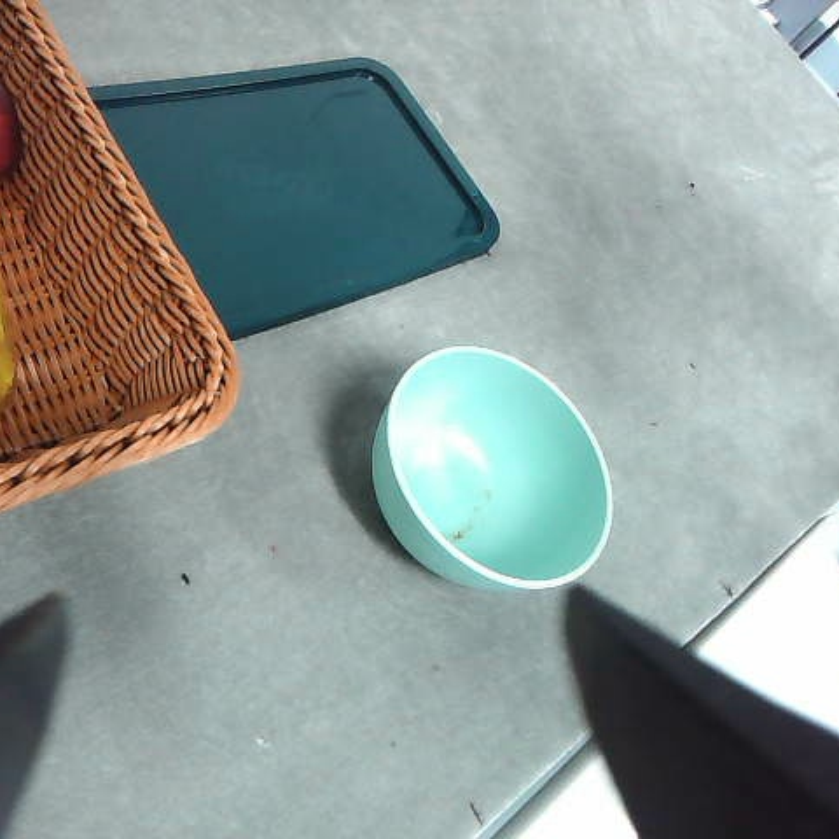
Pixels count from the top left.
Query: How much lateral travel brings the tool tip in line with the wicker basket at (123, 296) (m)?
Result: 0.085 left
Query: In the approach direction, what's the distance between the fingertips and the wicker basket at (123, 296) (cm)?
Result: 23.3
